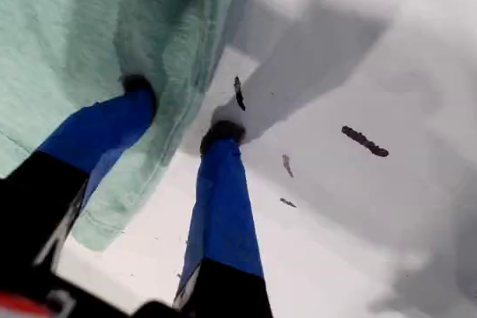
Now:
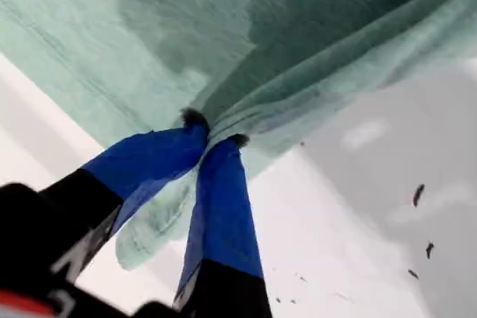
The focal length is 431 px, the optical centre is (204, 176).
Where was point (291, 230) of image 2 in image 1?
[172, 199]
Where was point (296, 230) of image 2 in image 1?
[176, 197]
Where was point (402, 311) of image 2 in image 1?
[321, 270]
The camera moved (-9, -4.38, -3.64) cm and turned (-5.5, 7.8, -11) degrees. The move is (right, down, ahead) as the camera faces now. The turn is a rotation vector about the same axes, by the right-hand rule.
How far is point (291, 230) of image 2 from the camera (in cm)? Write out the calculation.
In image 1: (172, 199)
Lens distortion: small
Without the rotation = (172, 199) rotated by (5.5, -7.8, 11) degrees = (112, 145)
Parallax in x = 112 - 291 = -179 px
Pixels from centre = 112 - 204 = -92 px
Depth = (focal length * move right - pixels from centre * move ahead) / parallax = (431 * (-9) - (-92) * (-3.64)) / (-179) = (-3879 - 334.88) / (-179) = -4213.88 / (-179) = 23.5 cm
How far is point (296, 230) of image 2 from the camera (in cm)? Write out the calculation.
In image 1: (176, 197)
Lens distortion: small
Without the rotation = (176, 197) rotated by (5.5, -7.8, 11) degrees = (117, 144)
Parallax in x = 117 - 296 = -179 px
Pixels from centre = 117 - 204 = -87 px
Depth = (focal length * move right - pixels from centre * move ahead) / parallax = (431 * (-9) - (-87) * (-3.64)) / (-179) = (-3879 - 316.68) / (-179) = -4195.68 / (-179) = 23.4 cm
